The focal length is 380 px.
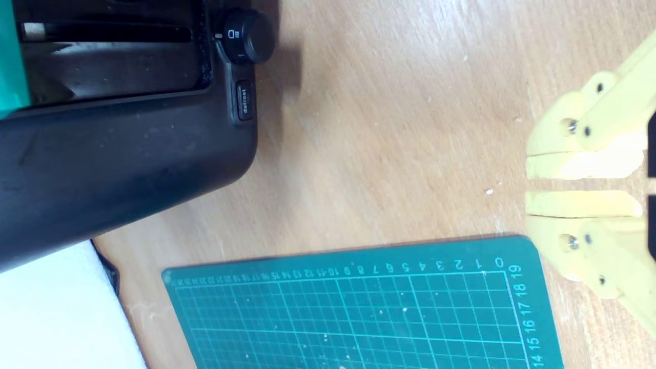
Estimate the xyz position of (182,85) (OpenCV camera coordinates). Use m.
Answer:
(-0.089, -0.074, 0.255)

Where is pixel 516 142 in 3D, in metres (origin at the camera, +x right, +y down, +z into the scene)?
(0.134, -0.036, 0.256)

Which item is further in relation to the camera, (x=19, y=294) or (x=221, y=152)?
(x=19, y=294)

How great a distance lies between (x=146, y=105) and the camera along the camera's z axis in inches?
9.20

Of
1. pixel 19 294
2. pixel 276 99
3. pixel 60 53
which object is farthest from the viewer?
pixel 19 294

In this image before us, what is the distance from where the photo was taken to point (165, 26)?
237 millimetres

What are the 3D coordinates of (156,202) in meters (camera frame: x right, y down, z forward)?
(-0.112, 0.005, 0.266)

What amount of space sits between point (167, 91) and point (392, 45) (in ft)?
0.534

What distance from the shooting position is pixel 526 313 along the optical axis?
28.0 cm

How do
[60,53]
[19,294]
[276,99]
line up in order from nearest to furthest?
[60,53], [276,99], [19,294]

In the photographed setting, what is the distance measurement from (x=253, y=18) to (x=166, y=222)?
0.307 m

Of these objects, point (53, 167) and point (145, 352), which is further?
point (145, 352)

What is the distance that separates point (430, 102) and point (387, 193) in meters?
0.080

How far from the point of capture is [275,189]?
37.7cm

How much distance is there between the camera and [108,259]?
0.590 metres

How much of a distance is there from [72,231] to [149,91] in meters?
0.095

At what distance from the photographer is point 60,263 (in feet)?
1.792

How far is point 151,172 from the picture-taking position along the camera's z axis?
249 mm

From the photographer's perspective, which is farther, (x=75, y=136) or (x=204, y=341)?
(x=204, y=341)

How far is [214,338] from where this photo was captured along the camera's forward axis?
495mm

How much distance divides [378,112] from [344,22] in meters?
0.074

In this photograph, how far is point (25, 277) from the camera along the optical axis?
0.508 meters

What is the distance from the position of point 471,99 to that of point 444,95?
0.019 metres
